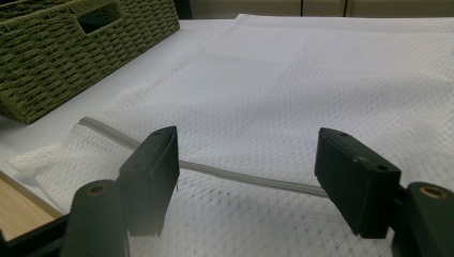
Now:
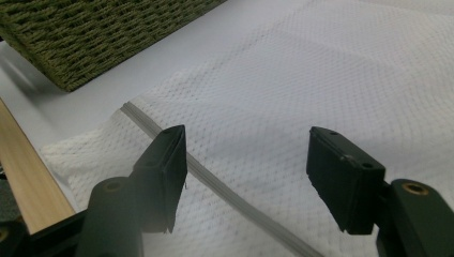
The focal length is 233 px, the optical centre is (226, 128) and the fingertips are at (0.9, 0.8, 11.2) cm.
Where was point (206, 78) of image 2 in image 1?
[148, 92]
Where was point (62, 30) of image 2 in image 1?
[20, 72]
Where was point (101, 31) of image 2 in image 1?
[55, 70]
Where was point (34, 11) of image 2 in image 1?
out of view
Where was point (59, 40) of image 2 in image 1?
[17, 80]
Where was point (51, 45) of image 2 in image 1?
[10, 84]
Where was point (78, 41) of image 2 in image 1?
[35, 80]
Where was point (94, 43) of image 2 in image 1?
[50, 80]
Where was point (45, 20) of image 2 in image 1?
[4, 65]
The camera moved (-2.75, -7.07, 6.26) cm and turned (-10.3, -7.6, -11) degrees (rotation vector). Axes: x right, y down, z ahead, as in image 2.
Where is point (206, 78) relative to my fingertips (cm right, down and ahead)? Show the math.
Same point in image 1: (148, 92)
Lens distortion: small
With the camera's turn undone = (148, 92) rotated by (10.3, 7.6, 11) degrees = (190, 38)
Disparity in y = 38 − 78 = -40 px
Pixels from centre = 38 − 128 = -90 px
Depth = (focal length × move down − pixels from centre × move ahead) ÷ disparity = (233 × (-7.07) − (-90) × 6.26) ÷ (-40) = (-1647.31 − (-563.4)) ÷ (-40) = -1083.91 ÷ (-40) = 27.1 cm
Right of the camera = (x − centre x) × depth ÷ focal length = (206 − 226) × 27.1 ÷ 233 = -2.3 cm
Down from the camera = (y − centre y) × depth ÷ focal length = (78 − 128) × 27.1 ÷ 233 = -5.8 cm
Offset = (right, down, depth) − fingertips = (-2.3, -5.8, 27.1) − (0.9, 0.8, 11.2) = (-3.2, -6.6, 15.9) cm
If I closed now, would that point be between the fingertips? no
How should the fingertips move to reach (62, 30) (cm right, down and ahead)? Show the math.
Same point in image 1: (20, 72)
Lens distortion: small
With the camera's turn undone = (20, 72) rotated by (10.3, 7.6, 11) degrees = (75, -2)
Disparity in y = -2 − 30 = -32 px
Pixels from centre = -2 − 128 = -130 px
Depth = (focal length × move down − pixels from centre × move ahead) ÷ disparity = (233 × (-7.07) − (-130) × 6.26) ÷ (-32) = (-1647.31 − (-813.8)) ÷ (-32) = -833.51 ÷ (-32) = 26.0 cm
Right of the camera ≈ -18.4 cm
Down from the camera ≈ -11.1 cm
Offset = (right, down, depth) − fingertips = (-18.4, -11.1, 26.0) − (0.9, 0.8, 11.2) = (-19.3, -11.9, 14.8) cm
If I closed now, would that point be between the fingertips? no
